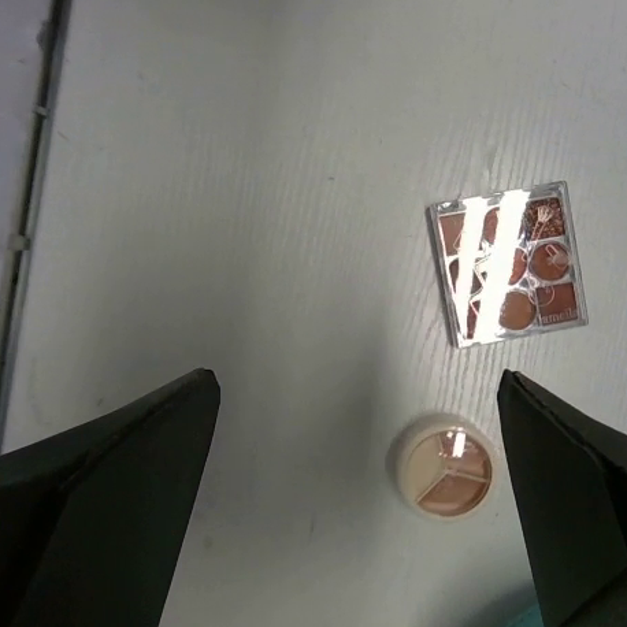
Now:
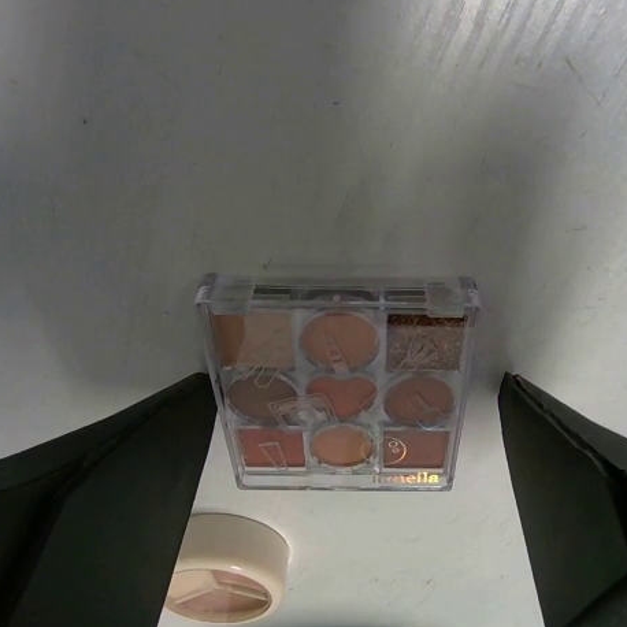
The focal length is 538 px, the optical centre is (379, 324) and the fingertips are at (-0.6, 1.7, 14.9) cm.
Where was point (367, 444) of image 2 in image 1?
[530, 303]
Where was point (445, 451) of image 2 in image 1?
[574, 296]
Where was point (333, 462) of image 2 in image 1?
[513, 327]
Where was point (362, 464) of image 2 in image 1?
[530, 325]
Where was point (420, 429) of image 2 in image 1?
[556, 282]
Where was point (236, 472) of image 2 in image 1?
[455, 342]
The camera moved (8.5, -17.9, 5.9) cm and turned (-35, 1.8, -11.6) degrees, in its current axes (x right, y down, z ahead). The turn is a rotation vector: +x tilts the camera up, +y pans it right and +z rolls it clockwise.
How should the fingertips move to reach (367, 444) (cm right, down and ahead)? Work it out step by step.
Match in image 1: (530, 303)
Lens distortion: small
Corrected for the turn = (530, 303) rotated by (35, -1.8, 11.6) degrees = (584, -38)
Parallax in y = -38 - 444 = -482 px
Pixels from centre = -38 - 324 = -362 px
Depth = (focal length × move down - pixels from centre × move ahead) / parallax = (538 × (-17.9) - (-362) × 5.9) / (-482) = (-9630.2 - (-2135.8)) / (-482) = -7494.4 / (-482) = 15.5 cm
Right of the camera = (x - centre x) × depth / focal length = (367 - 379) × 15.5 / 538 = -0.3 cm
Down from the camera = (y - centre y) × depth / focal length = (444 - 324) × 15.5 / 538 = 3.5 cm
Offset = (right, down, depth) - fingertips = (-0.3, 3.5, 15.5) - (-0.6, 1.7, 14.9) = (0.3, 1.8, 0.6) cm
Between the fingers? maybe
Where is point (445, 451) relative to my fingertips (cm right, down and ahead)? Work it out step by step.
Match in image 1: (574, 296)
Lens distortion: small
Corrected for the turn = (574, 296) rotated by (35, -1.8, 11.6) degrees = (638, -35)
Parallax in y = -35 - 451 = -486 px
Pixels from centre = -35 - 324 = -359 px
Depth = (focal length × move down - pixels from centre × move ahead) / parallax = (538 × (-17.9) - (-359) × 5.9) / (-486) = (-9630.2 - (-2118.1)) / (-486) = -7512.1 / (-486) = 15.5 cm
Right of the camera = (x - centre x) × depth / focal length = (445 - 379) × 15.5 / 538 = 1.9 cm
Down from the camera = (y - centre y) × depth / focal length = (451 - 324) × 15.5 / 538 = 3.7 cm
Offset = (right, down, depth) - fingertips = (1.9, 3.7, 15.5) - (-0.6, 1.7, 14.9) = (2.5, 2.0, 0.6) cm
Between the fingers? maybe
